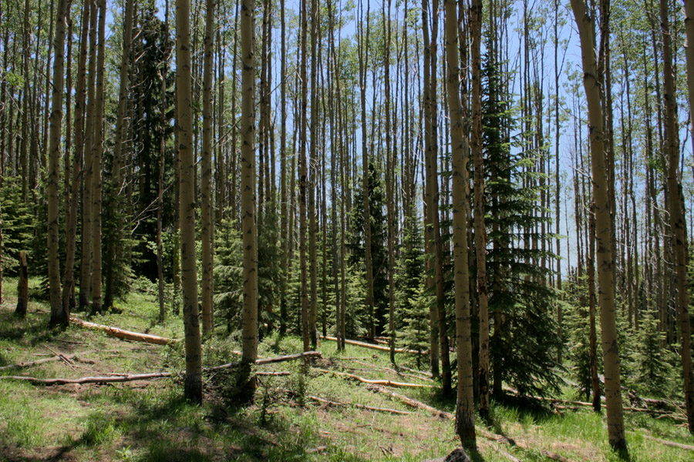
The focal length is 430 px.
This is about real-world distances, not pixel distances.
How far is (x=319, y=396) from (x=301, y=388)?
571 mm

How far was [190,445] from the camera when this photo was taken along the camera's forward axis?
4520mm

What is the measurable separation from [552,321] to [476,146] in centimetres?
435

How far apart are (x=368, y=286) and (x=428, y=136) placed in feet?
35.4

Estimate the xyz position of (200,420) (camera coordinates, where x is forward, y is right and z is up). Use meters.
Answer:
(5.31, -1.82, -2.36)

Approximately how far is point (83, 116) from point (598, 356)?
15.7 m

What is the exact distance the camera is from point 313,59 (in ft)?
43.0

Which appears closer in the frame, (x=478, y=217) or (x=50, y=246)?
(x=478, y=217)

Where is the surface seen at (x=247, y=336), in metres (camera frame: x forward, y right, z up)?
(6.76, -1.57, -1.67)

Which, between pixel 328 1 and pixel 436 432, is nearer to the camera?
pixel 436 432

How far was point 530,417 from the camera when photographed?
8.09 meters

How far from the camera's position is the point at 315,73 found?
42.8 feet

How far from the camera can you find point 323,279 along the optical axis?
1556 cm

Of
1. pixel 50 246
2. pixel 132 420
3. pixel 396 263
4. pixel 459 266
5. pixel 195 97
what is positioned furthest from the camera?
pixel 396 263

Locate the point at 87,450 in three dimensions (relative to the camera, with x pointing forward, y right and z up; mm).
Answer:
(4059, -2472, -2090)

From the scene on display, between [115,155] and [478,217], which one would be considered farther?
[115,155]

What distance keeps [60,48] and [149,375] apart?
22.8ft

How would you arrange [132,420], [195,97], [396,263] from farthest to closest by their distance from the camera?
[396,263] > [195,97] > [132,420]

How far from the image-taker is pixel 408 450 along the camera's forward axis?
5477 mm

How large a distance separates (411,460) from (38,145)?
89.6ft

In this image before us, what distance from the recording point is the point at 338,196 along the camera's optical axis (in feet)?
104

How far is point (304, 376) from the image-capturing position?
7.43m

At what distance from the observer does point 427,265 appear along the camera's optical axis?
13.3 metres
